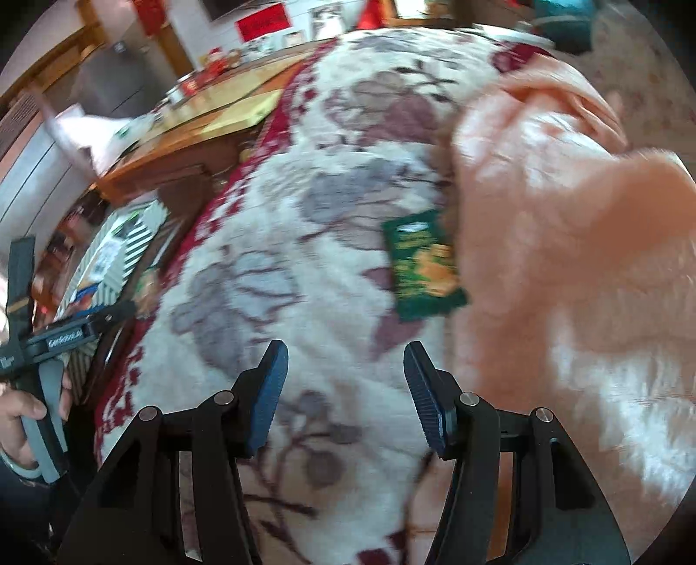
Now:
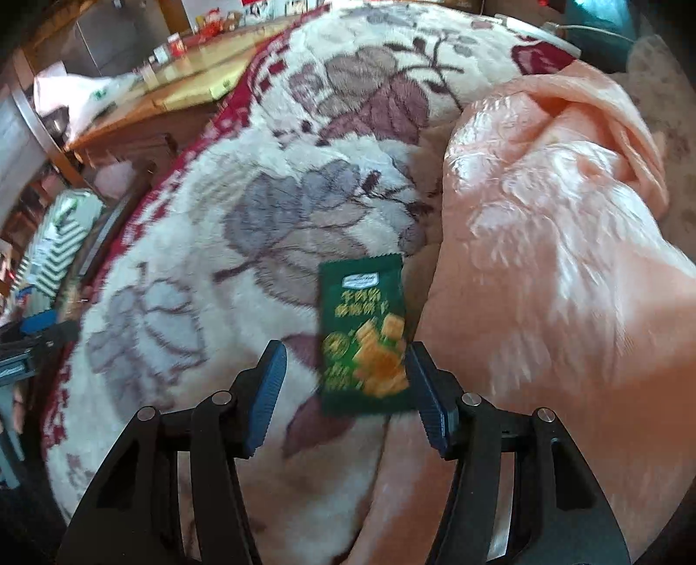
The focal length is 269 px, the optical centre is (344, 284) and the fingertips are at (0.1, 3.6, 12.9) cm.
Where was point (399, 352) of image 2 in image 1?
[449, 265]
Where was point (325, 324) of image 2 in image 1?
[393, 258]
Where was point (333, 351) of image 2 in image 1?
[402, 271]
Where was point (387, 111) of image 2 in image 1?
[404, 121]
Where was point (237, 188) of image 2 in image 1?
[303, 184]
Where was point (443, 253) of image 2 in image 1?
[463, 203]
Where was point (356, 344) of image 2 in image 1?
[417, 264]
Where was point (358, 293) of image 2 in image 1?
[412, 234]
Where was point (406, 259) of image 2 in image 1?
[440, 214]
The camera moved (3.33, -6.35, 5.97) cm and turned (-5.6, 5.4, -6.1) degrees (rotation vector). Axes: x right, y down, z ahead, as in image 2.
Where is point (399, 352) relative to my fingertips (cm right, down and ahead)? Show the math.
Match in image 1: (449, 265)
Lens distortion: small
With the camera's turn undone = (449, 265) rotated by (5.6, -5.4, 6.1) degrees = (424, 249)
Disparity in y = 249 - 352 = -103 px
Pixels from centre = 249 - 284 = -35 px
Depth = (focal length * move down - pixels from centre * move ahead) / disparity = (269 * (-6.35) - (-35) * 5.97) / (-103) = (-1708.15 - (-208.95)) / (-103) = -1499.2 / (-103) = 14.6 cm
Right of the camera ≈ 3.1 cm
Down from the camera ≈ 3.9 cm
Offset = (right, down, depth) - fingertips = (3.1, 3.9, 14.6) - (0.1, 3.6, 12.9) = (3.0, 0.3, 1.7) cm
Between the fingers? no
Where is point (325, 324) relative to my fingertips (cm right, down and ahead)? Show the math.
Match in image 1: (393, 258)
Lens distortion: small
With the camera's turn undone = (393, 258) rotated by (5.6, -5.4, 6.1) degrees = (372, 236)
Disparity in y = 236 - 324 = -88 px
Pixels from centre = 236 - 284 = -48 px
Depth = (focal length * move down - pixels from centre * move ahead) / disparity = (269 * (-6.35) - (-48) * 5.97) / (-88) = (-1708.15 - (-286.56)) / (-88) = -1421.59 / (-88) = 16.2 cm
Right of the camera = (x - centre x) * depth / focal length = (325 - 344) * 16.2 / 269 = -1.1 cm
Down from the camera = (y - centre y) * depth / focal length = (324 - 284) * 16.2 / 269 = 2.4 cm
Offset = (right, down, depth) - fingertips = (-1.1, 2.4, 16.2) - (0.1, 3.6, 12.9) = (-1.2, -1.2, 3.3) cm
Between the fingers? no
